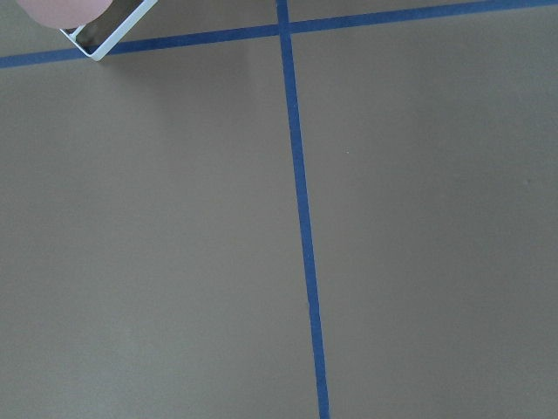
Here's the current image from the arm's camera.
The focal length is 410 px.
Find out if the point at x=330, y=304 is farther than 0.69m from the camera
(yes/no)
No
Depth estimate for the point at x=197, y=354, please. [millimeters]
381
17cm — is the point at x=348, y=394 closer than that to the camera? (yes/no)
No
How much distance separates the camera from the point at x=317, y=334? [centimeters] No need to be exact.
38
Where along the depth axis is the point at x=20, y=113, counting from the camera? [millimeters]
364
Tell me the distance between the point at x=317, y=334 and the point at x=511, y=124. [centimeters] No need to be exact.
26
